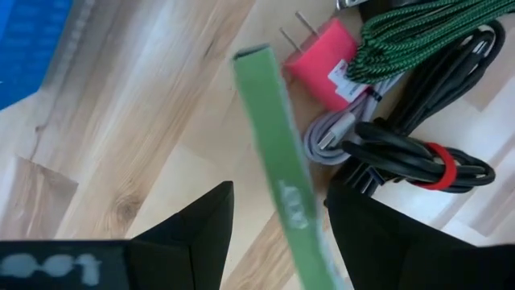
the pink charger at pixel column 319, row 61 horizontal offset from tool tip = Right by 0.8 inches.
the pink charger at pixel column 319, row 61 depth along approach from the fingertips = 1.9 inches.
fingers-to-pink charger at pixel column 319, row 61 vertical offset, tool frame = Up by 2.0 inches.
